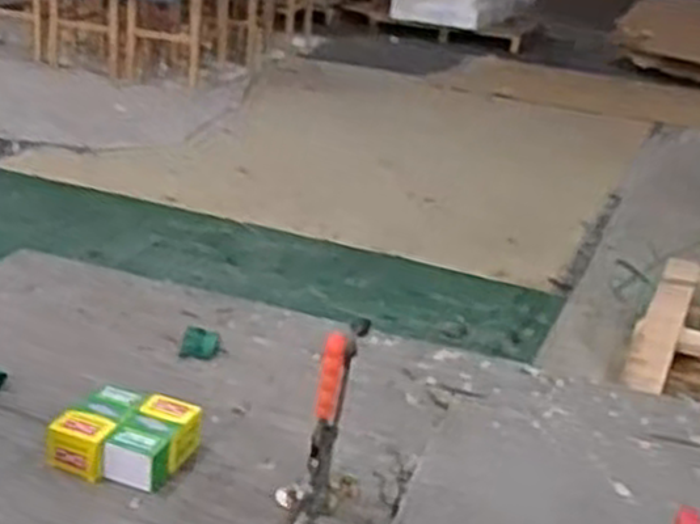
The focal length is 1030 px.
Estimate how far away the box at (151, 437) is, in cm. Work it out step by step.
Edge pixels: (103, 445), (200, 444)
True size ≈ 11.1 cm
Apparent size = √((200 − 103)² + (445 − 444)²) = 97 px
Distance from the camera = focal length × true size ÷ apparent size = 1030 × 11.1 ÷ 97 = 117.9 cm
